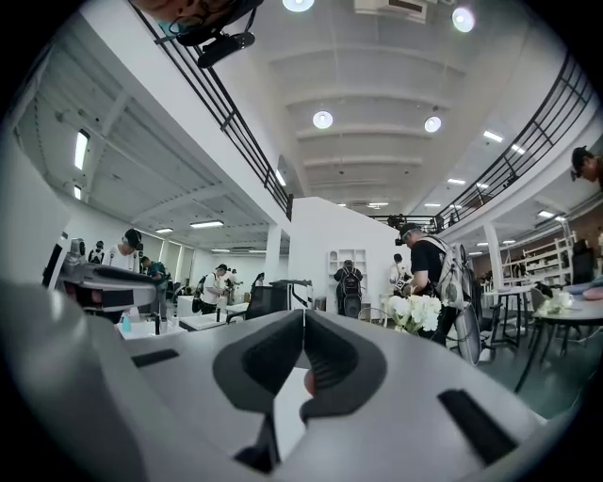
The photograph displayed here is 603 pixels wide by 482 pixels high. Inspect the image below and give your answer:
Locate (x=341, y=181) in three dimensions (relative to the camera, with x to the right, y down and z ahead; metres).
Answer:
(2.105, -3.342, 7.451)

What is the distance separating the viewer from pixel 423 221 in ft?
18.822

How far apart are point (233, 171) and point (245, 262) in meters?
5.763

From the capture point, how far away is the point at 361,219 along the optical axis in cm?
406.7

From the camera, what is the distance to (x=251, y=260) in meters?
6.864

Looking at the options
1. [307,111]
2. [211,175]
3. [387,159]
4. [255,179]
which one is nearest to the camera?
[211,175]

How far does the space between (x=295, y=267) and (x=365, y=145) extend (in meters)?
5.892

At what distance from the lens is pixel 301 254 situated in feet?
13.651

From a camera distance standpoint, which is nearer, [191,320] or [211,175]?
[191,320]

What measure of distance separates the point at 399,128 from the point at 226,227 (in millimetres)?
7592

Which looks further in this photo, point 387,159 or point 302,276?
point 387,159

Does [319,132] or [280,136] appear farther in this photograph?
[319,132]

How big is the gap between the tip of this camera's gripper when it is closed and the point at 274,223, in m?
3.510

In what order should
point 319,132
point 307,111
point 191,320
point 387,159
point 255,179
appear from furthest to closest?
point 387,159, point 319,132, point 307,111, point 255,179, point 191,320

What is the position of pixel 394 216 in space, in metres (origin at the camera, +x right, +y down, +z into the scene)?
(4.161, -1.106, 5.858)

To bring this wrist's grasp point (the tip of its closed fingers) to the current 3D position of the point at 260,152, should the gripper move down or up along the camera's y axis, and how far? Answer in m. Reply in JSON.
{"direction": "up", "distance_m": 2.102}

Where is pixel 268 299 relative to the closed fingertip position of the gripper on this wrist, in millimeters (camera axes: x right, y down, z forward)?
(-464, 724, 1659)

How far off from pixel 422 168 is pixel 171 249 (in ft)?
42.779

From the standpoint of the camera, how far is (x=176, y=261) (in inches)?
223.28

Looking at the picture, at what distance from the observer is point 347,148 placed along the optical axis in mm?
5543

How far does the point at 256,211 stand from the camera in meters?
2.865

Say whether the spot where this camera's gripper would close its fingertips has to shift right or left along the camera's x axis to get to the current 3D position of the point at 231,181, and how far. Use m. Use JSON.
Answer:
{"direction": "left", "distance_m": 1.076}

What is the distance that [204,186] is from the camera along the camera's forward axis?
93.41 inches

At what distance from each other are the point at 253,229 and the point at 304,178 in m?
4.049

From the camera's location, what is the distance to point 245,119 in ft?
8.050

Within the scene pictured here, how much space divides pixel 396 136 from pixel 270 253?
22.019 ft

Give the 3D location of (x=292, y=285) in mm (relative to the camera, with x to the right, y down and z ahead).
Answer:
(-213, 848, 2612)
